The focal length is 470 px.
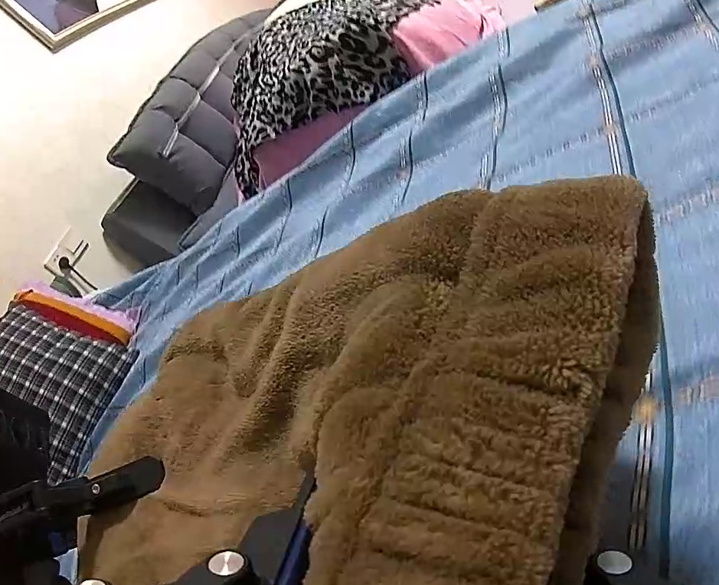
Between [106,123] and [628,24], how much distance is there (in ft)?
6.014

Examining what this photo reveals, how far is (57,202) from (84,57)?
78.4 cm

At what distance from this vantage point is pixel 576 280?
0.271ft

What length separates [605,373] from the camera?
71 mm

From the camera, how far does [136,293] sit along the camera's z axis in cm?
113.3

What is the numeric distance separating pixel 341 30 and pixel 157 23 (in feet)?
5.470

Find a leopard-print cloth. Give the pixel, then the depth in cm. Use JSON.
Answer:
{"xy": [329, 60], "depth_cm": 104.1}

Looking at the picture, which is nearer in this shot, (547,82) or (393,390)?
(393,390)

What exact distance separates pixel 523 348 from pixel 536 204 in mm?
40

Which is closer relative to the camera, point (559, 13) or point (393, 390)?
point (393, 390)

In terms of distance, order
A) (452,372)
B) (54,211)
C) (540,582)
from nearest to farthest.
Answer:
(540,582) < (452,372) < (54,211)

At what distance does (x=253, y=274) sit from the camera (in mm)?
703

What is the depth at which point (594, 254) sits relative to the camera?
0.084 m

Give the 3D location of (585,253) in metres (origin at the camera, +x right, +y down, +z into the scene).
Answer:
(0.044, -0.009, 0.085)

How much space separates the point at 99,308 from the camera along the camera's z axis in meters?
1.085

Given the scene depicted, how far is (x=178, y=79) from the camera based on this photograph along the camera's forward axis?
1.678 m

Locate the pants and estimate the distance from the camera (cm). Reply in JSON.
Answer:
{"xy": [483, 435], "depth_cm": 7.1}

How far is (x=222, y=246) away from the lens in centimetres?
85.3

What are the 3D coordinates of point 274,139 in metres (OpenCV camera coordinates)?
(-0.226, -0.399, 1.173)
